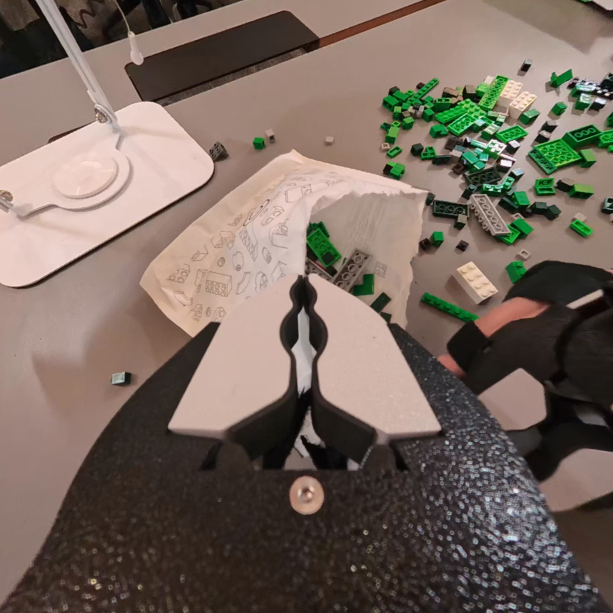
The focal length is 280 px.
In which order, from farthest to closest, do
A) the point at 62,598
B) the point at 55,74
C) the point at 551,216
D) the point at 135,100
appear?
1. the point at 55,74
2. the point at 135,100
3. the point at 551,216
4. the point at 62,598

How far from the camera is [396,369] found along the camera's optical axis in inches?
3.14

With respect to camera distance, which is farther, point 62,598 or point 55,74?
point 55,74

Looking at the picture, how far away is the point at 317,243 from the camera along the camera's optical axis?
22.7 cm

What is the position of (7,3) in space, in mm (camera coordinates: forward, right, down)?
(1871, -2071, -2106)

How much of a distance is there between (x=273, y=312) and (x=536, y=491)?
0.257 ft

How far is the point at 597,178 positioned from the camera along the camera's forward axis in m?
0.280

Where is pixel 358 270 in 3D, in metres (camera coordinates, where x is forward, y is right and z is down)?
(0.204, 0.037, -0.027)

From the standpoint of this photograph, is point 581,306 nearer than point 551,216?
Yes

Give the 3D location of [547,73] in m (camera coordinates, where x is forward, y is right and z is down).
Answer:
(0.341, 0.295, -0.288)

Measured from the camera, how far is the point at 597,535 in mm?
180

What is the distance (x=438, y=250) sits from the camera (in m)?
0.257

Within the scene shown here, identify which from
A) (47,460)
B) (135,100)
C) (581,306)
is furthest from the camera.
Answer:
(135,100)

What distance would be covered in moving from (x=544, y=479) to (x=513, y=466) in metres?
0.129

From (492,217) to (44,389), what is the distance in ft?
1.323

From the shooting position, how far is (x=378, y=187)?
0.169 metres

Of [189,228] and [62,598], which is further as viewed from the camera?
[189,228]

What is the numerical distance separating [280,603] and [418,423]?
42 mm

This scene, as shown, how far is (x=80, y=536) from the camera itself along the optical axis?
1.91 inches

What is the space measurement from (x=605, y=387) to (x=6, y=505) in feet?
1.139

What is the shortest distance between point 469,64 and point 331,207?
0.361 m

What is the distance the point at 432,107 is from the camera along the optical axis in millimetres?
315

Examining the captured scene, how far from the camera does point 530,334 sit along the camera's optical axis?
0.130 metres
